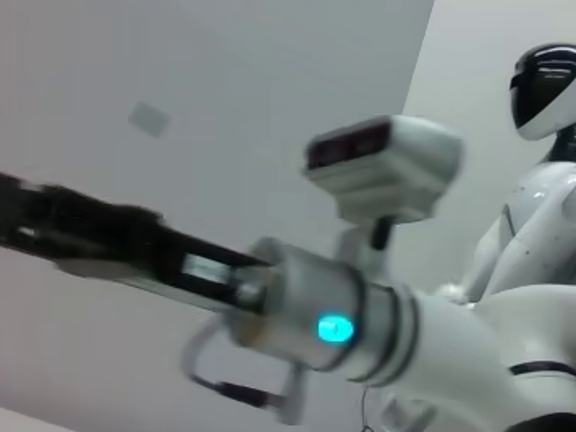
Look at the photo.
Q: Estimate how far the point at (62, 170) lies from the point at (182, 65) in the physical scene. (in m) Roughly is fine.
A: Somewhere around 0.13 m.
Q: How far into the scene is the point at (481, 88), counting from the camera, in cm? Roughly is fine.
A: The depth is 241 cm.
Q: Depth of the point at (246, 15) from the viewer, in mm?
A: Depth: 809 mm.
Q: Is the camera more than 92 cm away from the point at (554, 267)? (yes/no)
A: Yes.
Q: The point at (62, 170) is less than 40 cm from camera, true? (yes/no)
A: No.
